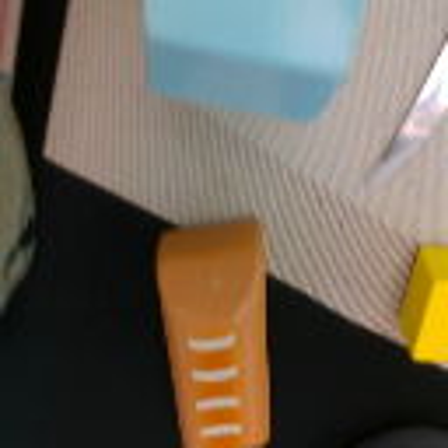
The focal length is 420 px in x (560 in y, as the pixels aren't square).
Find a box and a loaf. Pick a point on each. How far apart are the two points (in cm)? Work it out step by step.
Box: pixel (428, 302), depth ~ 18.8 cm
Loaf: pixel (215, 334), depth ~ 18.7 cm
Offset in the image plane ~ 9.4 cm
Depth offset = 18.8 - 18.7 = 0.1 cm
Total distance = sqrt(offset in the image plane**2 + depth offset**2) = sqrt(9.4**2 + 0.1**2) = 9.4 cm
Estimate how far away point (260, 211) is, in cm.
18.8
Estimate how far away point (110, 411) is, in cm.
23.3
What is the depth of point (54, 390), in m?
0.228
